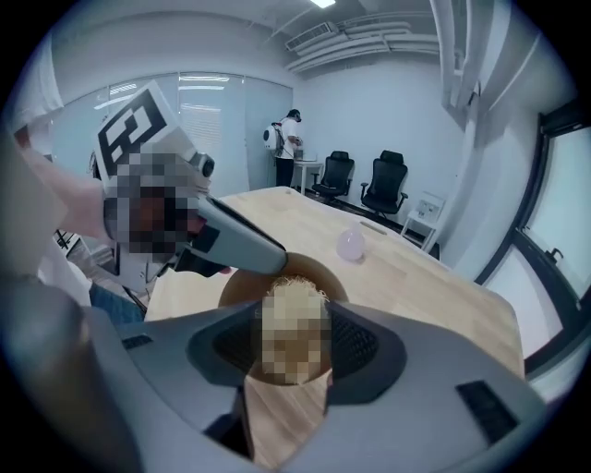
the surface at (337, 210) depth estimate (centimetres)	64.8
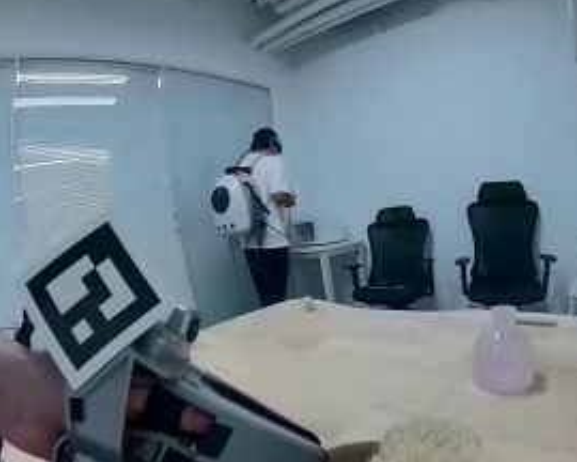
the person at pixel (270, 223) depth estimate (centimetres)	238.0
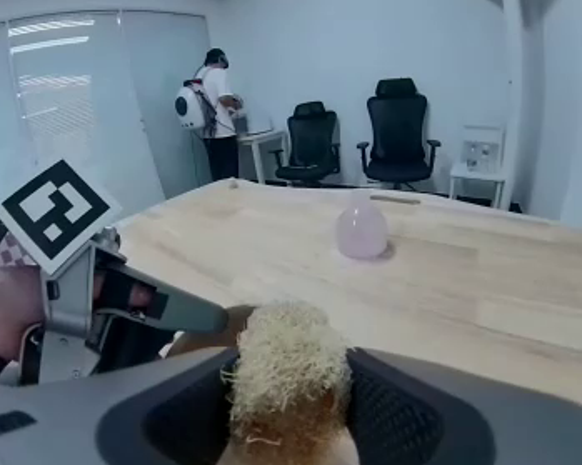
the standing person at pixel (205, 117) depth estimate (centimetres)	213.2
